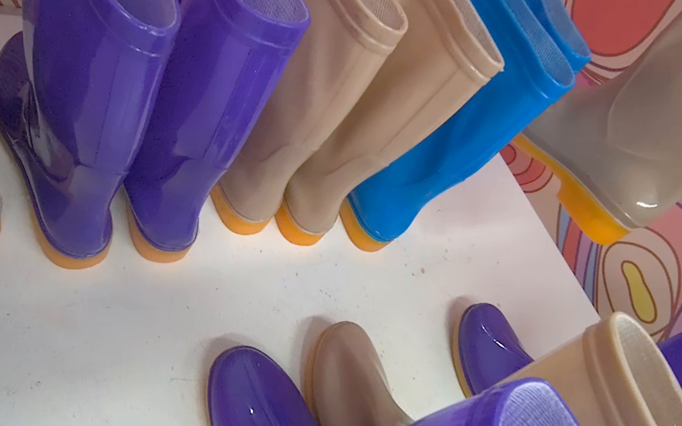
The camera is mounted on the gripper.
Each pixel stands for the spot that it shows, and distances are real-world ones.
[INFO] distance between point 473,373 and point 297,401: 0.247 m
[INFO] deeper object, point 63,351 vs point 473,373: point 473,373
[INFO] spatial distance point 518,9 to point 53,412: 0.489 m
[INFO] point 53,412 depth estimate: 0.311 m
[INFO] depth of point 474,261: 0.669 m
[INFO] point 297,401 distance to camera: 0.367 m
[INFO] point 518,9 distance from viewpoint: 0.425 m
